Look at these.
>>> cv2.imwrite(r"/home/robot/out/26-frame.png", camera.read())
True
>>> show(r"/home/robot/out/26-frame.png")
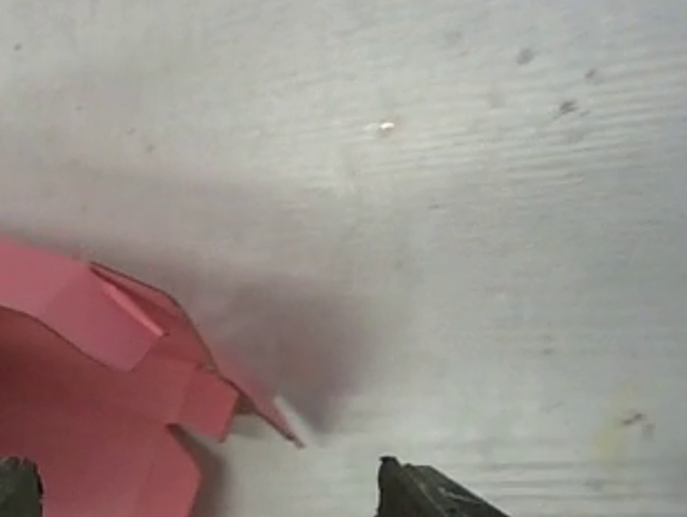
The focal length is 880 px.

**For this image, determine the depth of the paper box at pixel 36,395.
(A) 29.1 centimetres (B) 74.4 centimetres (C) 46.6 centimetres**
A

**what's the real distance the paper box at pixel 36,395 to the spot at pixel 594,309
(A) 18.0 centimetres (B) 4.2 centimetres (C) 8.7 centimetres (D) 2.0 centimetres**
A

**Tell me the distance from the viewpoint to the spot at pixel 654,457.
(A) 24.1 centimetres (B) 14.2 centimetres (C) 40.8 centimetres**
A

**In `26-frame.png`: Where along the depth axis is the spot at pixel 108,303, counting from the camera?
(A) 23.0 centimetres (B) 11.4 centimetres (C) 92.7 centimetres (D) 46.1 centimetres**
A

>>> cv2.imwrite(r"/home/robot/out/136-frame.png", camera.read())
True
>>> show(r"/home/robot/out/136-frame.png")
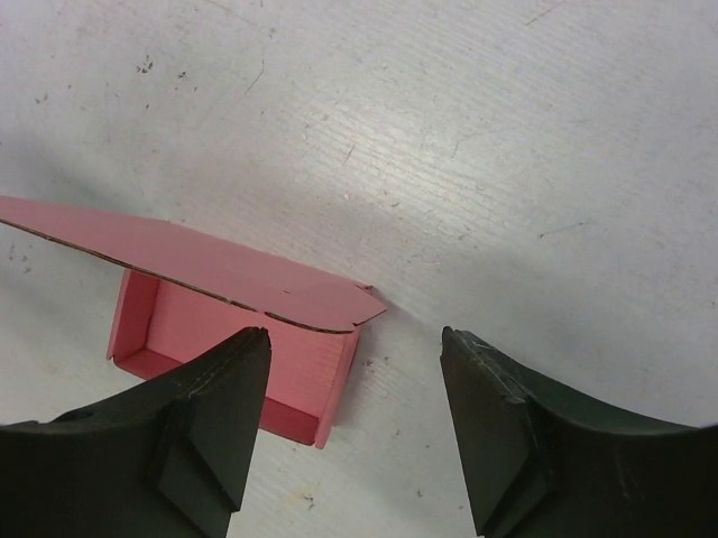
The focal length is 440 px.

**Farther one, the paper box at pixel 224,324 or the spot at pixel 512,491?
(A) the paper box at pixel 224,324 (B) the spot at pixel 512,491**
A

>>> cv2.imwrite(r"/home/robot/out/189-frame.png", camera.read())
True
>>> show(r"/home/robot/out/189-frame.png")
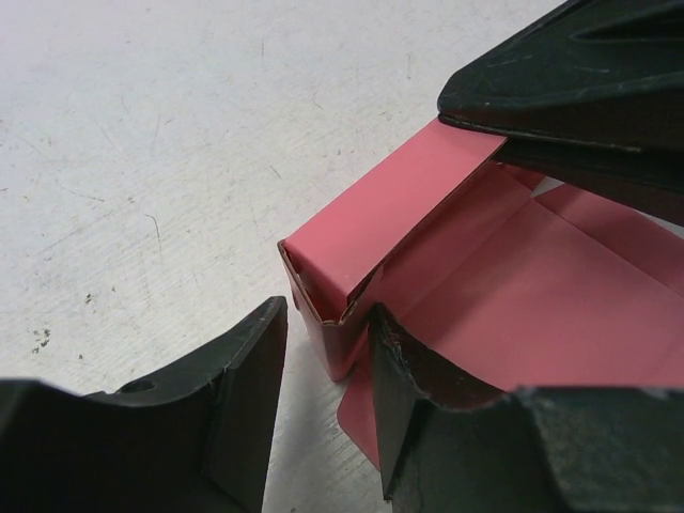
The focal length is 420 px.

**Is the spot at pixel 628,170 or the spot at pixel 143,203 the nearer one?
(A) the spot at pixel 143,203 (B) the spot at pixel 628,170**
B

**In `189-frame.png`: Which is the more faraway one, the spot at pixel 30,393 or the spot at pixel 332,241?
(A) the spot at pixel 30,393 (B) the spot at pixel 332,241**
B

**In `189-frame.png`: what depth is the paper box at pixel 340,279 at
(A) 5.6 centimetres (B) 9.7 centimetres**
B

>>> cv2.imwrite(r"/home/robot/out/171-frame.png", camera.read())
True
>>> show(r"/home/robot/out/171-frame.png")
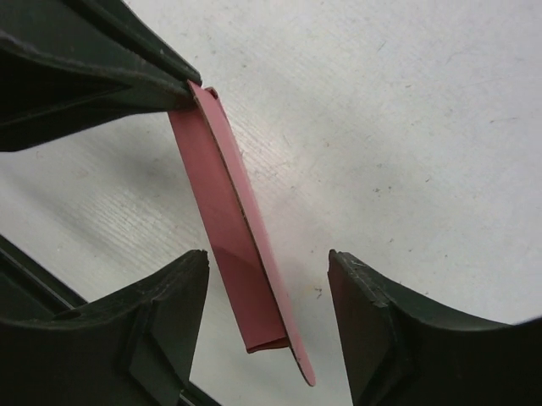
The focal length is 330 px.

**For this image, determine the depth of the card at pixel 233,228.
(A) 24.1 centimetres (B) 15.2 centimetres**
B

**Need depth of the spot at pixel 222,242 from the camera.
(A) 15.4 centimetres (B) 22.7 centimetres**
A

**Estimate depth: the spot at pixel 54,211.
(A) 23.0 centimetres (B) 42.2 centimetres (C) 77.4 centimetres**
A

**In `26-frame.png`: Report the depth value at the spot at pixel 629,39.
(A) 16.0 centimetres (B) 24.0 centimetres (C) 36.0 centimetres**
B

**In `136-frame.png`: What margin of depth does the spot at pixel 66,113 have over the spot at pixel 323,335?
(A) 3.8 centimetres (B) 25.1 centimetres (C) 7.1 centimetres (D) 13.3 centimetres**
A

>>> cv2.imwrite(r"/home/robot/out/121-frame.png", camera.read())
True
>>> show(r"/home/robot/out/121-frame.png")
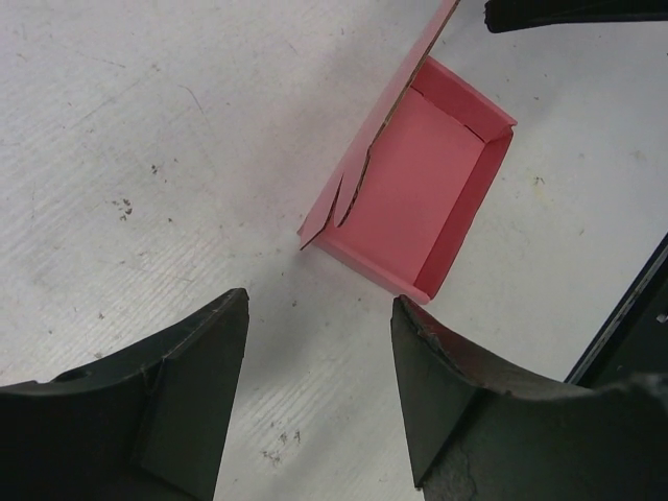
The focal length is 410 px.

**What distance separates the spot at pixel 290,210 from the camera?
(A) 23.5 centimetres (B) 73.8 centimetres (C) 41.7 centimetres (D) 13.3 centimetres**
A

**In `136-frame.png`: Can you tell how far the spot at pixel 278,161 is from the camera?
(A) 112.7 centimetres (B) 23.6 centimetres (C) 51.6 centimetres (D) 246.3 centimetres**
B

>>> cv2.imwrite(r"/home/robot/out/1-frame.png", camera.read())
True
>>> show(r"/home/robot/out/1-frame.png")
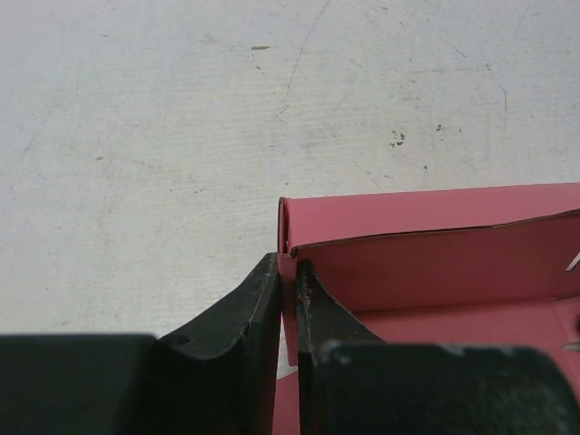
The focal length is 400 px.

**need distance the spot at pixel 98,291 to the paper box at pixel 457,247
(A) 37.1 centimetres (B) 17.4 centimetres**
B

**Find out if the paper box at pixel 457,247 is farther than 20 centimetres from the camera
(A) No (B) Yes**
A

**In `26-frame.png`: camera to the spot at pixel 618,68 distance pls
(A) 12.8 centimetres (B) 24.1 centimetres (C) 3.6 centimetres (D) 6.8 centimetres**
B

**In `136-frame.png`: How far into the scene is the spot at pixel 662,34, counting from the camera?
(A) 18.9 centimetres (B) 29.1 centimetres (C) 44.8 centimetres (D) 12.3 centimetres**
A

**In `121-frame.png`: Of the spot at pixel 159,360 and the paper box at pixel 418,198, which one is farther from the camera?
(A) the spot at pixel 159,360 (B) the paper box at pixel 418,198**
B

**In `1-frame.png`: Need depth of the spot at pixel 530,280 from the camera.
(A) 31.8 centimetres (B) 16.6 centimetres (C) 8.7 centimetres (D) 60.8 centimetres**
B

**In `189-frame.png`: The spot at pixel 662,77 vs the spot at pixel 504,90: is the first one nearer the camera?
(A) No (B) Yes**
B

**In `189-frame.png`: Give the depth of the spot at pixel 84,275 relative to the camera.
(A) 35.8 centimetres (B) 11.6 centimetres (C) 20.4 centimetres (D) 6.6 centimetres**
C

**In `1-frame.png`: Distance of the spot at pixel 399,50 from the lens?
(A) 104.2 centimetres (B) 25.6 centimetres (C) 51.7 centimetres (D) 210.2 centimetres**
B

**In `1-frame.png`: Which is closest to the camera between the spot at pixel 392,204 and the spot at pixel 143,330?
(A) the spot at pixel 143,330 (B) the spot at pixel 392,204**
B

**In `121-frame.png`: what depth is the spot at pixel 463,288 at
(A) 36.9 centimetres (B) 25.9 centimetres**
B

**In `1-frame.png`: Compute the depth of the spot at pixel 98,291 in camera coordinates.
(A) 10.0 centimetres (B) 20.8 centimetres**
B

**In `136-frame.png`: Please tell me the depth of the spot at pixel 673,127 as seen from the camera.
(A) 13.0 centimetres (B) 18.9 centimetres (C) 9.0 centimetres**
B

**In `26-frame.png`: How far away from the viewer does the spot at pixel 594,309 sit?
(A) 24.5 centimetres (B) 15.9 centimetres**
A

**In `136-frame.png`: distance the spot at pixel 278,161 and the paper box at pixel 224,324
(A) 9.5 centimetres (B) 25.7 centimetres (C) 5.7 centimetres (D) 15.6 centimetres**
A

